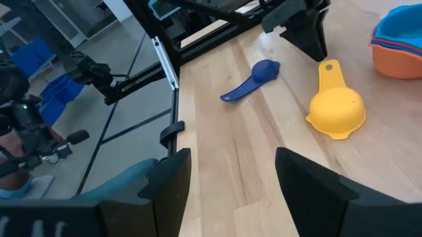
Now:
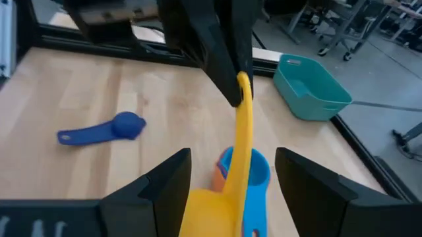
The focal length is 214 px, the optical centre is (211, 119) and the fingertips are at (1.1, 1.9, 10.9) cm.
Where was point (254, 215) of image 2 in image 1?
out of view
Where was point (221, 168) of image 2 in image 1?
[379, 42]
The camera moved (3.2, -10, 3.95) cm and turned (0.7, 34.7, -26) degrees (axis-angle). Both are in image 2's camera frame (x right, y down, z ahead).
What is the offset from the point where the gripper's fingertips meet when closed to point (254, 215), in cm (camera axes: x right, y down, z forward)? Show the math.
Same point in image 1: out of view, so can't triangulate
Depth by eye ≈ 26.5 cm
Right of the camera = (x - centre x) × depth / focal length = (254 - 211) × 26.5 / 214 = 5.3 cm
Down from the camera = (y - centre y) × depth / focal length = (215 - 119) × 26.5 / 214 = 11.9 cm
From the fingertips = (right, down, depth) - fingertips = (5.3, 11.9, 26.5) - (1.1, 1.9, 10.9) = (4.2, 10.0, 15.6) cm
Is that point where the fingertips would close? no
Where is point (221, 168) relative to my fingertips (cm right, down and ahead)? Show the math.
Same point in image 1: (379, 42)
Lens distortion: small
Corrected for the turn = (379, 42) rotated by (-0.7, -34.7, 26) degrees = (238, 100)
Parallax in y = 100 - 168 = -68 px
Pixels from centre = 100 - 119 = -19 px
Depth = (focal length × move down - pixels from centre × move ahead) / parallax = (214 × (-10) - (-19) × 3.95) / (-68) = (-2140 - (-75.05)) / (-68) = -2064.95 / (-68) = 30.4 cm
Right of the camera = (x - centre x) × depth / focal length = (221 - 211) × 30.4 / 214 = 1.4 cm
Down from the camera = (y - centre y) × depth / focal length = (168 - 119) × 30.4 / 214 = 7.0 cm
From the fingertips = (right, down, depth) - fingertips = (1.4, 7.0, 30.4) - (1.1, 1.9, 10.9) = (0.3, 5.1, 19.5) cm
Is that point where the fingertips would close? no
